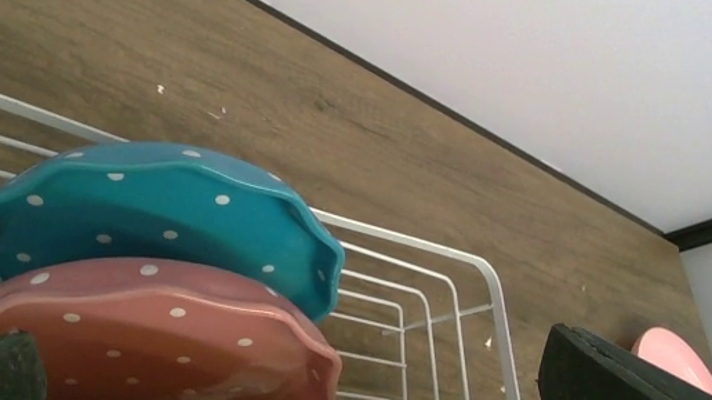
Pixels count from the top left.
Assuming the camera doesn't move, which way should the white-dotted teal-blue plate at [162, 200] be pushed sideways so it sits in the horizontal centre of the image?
Right
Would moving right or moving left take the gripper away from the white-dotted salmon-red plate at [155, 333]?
Right
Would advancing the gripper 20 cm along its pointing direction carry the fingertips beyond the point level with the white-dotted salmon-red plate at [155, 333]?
Yes
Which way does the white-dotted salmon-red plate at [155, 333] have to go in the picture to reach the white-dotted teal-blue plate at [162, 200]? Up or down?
Up
